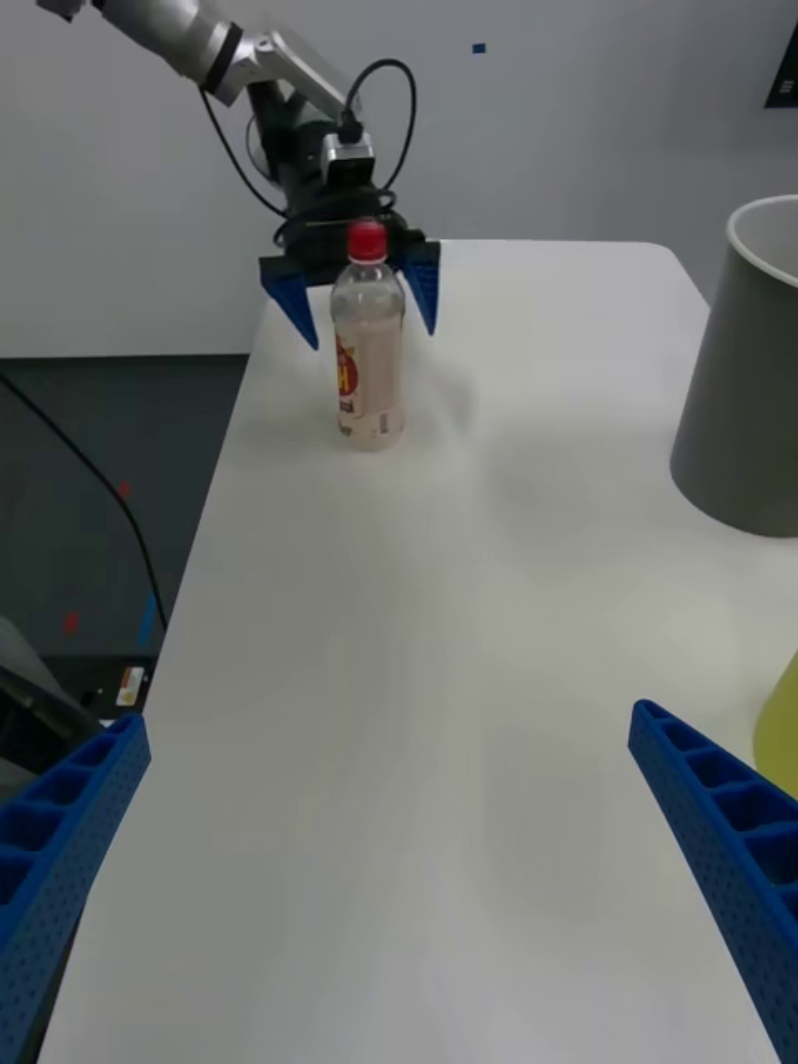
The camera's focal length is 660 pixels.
> The bottle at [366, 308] vs the red cap at [364, 241]: which one is larger in actual size?
Options: the bottle | the red cap
the bottle
> So if the red cap at [364, 241] were to go to where the bottle at [366, 308] is, what's that move in the camera's left/right, up/down and forward/back?
Options: right: 1 millimeter / down: 47 millimeters / forward: 10 millimeters | right: 1 millimeter / up: 47 millimeters / forward: 10 millimeters
right: 1 millimeter / down: 47 millimeters / forward: 10 millimeters
